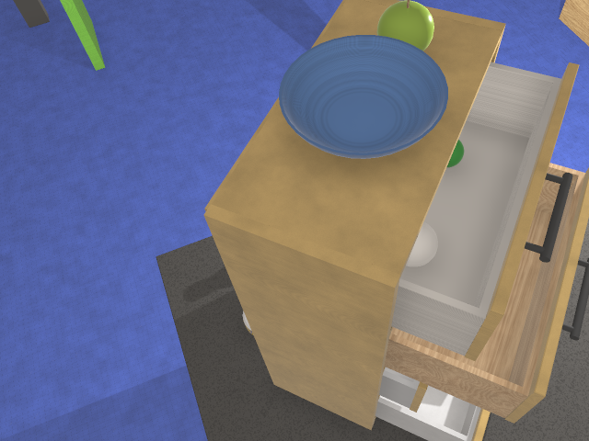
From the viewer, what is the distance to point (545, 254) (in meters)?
0.576

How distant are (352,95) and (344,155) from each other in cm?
12.1

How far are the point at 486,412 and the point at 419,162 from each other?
50.8 cm

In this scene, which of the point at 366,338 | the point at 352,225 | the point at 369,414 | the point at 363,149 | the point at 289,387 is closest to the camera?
the point at 352,225

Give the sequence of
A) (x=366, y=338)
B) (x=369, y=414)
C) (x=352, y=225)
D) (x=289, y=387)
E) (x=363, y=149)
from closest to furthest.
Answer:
(x=352, y=225)
(x=363, y=149)
(x=366, y=338)
(x=369, y=414)
(x=289, y=387)

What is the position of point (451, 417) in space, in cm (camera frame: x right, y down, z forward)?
(28.6, 36.0, 98.6)

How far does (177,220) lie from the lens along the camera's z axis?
7.224 ft

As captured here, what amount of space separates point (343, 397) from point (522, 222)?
19.18 inches

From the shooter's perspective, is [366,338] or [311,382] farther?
[311,382]

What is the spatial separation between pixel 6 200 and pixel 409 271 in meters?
2.176

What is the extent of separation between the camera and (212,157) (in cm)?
236.5

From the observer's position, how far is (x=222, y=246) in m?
0.594

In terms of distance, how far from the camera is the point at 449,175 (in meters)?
0.728

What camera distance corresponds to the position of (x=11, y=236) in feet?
7.308

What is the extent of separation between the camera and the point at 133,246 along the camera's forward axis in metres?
2.150

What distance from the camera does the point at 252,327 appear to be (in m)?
0.801

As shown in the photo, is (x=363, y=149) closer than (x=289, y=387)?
Yes

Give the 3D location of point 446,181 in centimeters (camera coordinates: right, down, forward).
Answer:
(20.4, -5.2, 72.3)

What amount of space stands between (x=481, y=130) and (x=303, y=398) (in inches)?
23.66

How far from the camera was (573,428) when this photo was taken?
97.5 centimetres

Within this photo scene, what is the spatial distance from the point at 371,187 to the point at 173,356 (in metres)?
1.522

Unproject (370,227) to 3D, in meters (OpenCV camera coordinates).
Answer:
(0.074, 0.007, 0.523)
